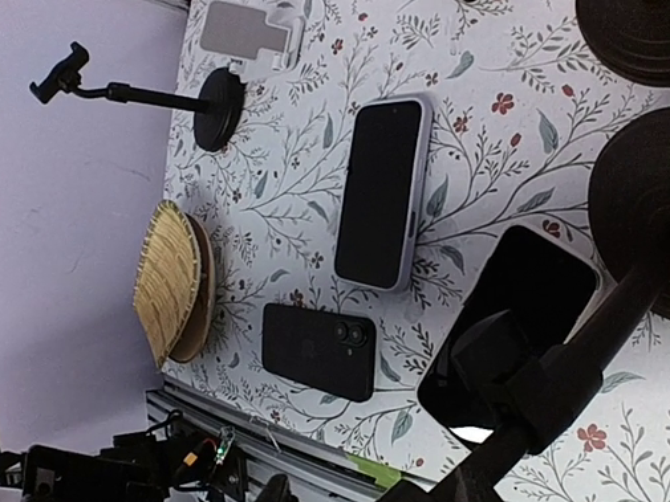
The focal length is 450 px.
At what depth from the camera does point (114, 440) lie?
45.9 centimetres

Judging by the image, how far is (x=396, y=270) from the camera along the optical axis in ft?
1.079

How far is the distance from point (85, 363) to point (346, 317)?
51.9cm

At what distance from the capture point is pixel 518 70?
10.93 inches

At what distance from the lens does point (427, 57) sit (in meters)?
0.334

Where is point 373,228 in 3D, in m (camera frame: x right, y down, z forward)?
(0.030, -0.017, 0.348)

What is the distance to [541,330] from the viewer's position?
0.246m

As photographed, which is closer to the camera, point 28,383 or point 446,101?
point 446,101

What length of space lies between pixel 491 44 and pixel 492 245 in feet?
0.487

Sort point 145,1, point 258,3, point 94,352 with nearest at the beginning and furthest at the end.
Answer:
point 258,3
point 94,352
point 145,1

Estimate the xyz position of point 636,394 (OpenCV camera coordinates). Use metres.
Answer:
(0.172, 0.082, 0.210)

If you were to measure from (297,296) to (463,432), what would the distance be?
206 millimetres

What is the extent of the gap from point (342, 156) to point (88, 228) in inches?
19.45

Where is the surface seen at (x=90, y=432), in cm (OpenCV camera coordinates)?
(-41.3, 29.7, 64.0)

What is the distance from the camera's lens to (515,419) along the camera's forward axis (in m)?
0.112

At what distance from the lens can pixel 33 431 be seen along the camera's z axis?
0.575 meters

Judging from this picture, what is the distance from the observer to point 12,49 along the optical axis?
56.2cm

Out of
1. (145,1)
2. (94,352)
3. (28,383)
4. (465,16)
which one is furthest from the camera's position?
(145,1)

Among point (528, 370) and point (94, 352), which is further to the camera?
point (94, 352)

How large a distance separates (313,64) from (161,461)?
48.5 centimetres

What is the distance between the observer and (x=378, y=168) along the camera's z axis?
1.140ft

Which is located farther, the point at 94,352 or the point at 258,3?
the point at 94,352

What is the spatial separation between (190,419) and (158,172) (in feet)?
1.394
